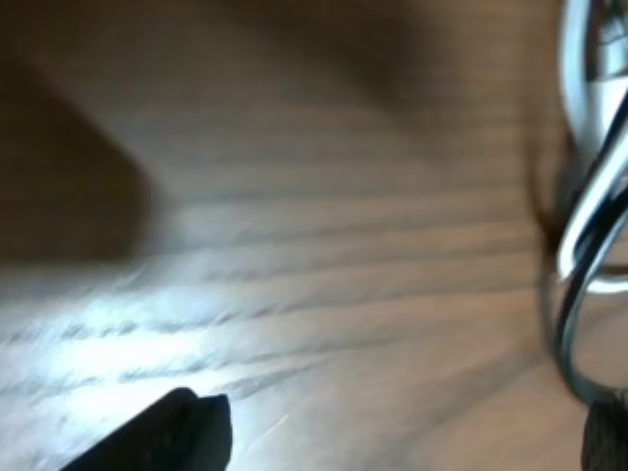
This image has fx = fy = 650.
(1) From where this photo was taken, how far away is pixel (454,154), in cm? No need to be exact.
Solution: About 13 centimeters.
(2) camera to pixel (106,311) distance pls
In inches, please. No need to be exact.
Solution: About 5 inches.
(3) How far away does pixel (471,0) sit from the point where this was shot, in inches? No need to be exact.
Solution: About 5 inches.
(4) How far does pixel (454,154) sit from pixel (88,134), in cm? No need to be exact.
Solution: About 7 centimeters.
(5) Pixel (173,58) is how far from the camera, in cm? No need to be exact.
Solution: About 11 centimeters.
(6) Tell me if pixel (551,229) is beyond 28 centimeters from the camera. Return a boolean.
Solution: False
